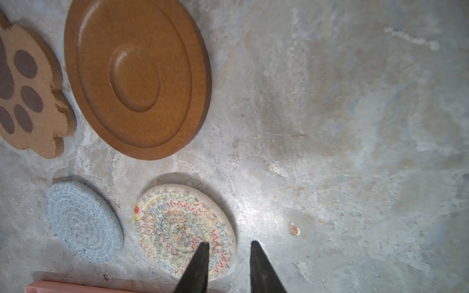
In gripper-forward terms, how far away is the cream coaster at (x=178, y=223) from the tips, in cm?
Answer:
5.0
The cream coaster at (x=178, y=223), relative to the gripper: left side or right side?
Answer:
left
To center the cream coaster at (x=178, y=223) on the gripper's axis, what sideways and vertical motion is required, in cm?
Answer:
left 4.2, down 3.2
